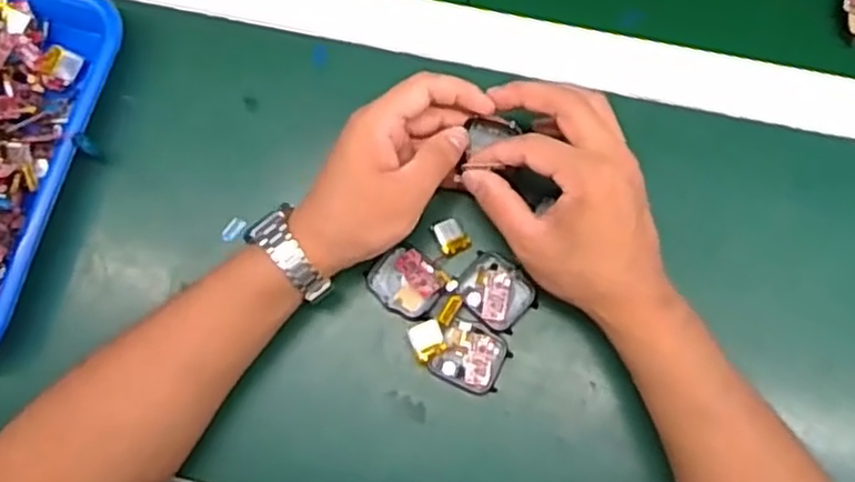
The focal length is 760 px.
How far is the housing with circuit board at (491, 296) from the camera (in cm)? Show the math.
Opposite edges: (466, 268), (522, 316)
True size ~ 4.6 cm
Size in pixels = sqrt((522 - 466)**2 + (316 - 268)**2) = 74 px
Distance from the camera = focal length * true size / size in pixels = 760 * 4.6 / 74 = 47.2 cm
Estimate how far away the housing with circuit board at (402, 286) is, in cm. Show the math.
Opposite edges: (378, 259), (434, 305)
True size ~ 4.6 cm
Size in pixels = sqrt((434 - 378)**2 + (305 - 259)**2) = 72 px
Distance from the camera = focal length * true size / size in pixels = 760 * 4.6 / 72 = 48.6 cm
